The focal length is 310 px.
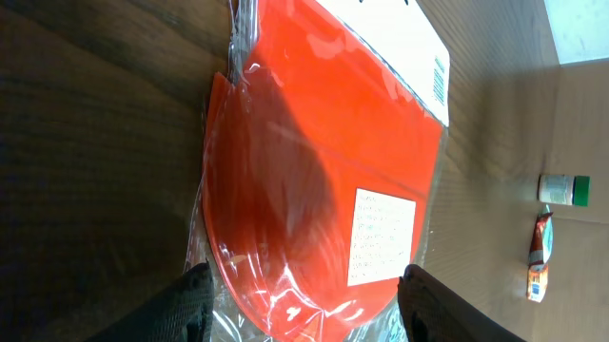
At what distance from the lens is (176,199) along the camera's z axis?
0.344 feet

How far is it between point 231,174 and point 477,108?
34.1 cm

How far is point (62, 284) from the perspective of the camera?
8.3cm

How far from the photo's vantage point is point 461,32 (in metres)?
0.307

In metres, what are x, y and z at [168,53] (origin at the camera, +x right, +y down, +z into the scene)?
(-0.046, -0.039, 0.103)

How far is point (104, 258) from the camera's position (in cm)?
9.0

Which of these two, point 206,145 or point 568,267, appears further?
point 568,267

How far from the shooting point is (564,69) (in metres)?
0.805

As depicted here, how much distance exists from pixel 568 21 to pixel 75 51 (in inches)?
35.66

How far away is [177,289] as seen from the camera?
0.074 meters

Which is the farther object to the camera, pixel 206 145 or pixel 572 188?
pixel 572 188

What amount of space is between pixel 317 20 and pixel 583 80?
966 millimetres

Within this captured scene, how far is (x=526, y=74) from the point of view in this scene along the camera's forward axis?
21.56 inches

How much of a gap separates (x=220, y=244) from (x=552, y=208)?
0.949 metres

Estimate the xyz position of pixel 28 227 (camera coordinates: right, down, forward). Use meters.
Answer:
(-0.071, 0.014, 0.077)

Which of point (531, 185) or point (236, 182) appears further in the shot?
point (531, 185)

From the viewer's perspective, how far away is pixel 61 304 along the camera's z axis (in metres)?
0.083
